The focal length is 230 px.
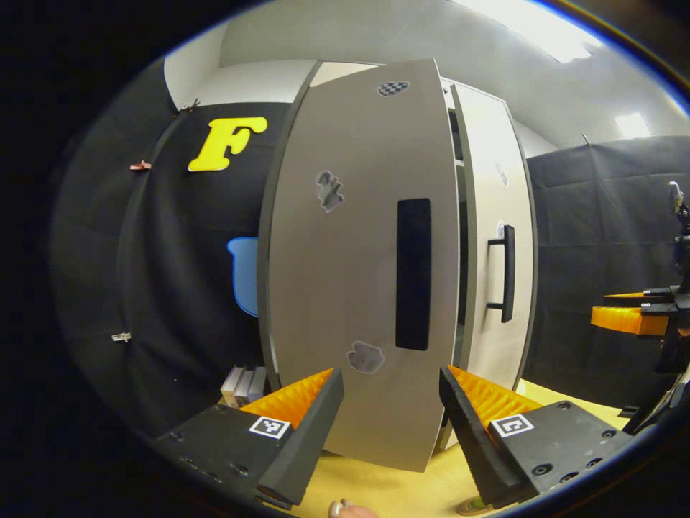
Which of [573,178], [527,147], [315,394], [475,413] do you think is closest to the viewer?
[475,413]

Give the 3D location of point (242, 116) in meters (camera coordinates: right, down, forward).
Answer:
(-0.504, -0.712, 0.772)

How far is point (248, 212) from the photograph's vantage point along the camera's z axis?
783 mm

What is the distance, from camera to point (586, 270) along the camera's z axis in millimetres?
703

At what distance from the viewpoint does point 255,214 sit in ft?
2.59

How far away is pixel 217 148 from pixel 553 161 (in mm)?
1775

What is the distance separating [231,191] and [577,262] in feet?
5.58

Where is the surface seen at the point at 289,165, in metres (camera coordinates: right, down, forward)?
(-0.105, -0.184, 0.368)

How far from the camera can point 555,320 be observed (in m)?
0.83

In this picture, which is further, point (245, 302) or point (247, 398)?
point (245, 302)

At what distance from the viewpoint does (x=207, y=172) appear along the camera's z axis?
2.417ft

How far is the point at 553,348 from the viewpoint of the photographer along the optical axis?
80.7 centimetres

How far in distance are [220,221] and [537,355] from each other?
1.78m

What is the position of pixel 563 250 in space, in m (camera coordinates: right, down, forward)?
(1.192, -0.064, 0.841)

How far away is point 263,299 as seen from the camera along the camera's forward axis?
0.37 meters

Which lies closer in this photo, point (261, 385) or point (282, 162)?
point (282, 162)

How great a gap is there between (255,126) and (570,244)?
172.1 cm

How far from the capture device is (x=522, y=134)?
142.4 centimetres

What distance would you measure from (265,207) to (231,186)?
0.53 meters

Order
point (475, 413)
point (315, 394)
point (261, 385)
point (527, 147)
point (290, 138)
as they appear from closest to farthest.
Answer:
point (475, 413)
point (315, 394)
point (290, 138)
point (261, 385)
point (527, 147)

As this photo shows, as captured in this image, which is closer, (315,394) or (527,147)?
(315,394)

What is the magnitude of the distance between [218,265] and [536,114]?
2.88 m

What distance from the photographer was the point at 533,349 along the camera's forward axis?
92.6 cm
